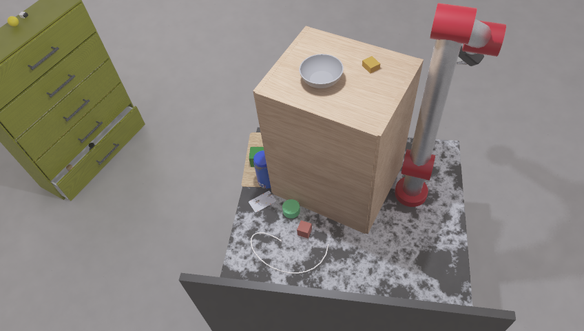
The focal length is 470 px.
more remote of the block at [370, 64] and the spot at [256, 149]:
the spot at [256, 149]
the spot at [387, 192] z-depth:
1.60 m
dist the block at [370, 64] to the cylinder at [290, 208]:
0.57 m
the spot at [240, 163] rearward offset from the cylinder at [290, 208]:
0.94 m
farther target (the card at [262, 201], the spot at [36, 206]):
the spot at [36, 206]
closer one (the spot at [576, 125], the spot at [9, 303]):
the spot at [9, 303]
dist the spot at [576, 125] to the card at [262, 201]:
1.90 m
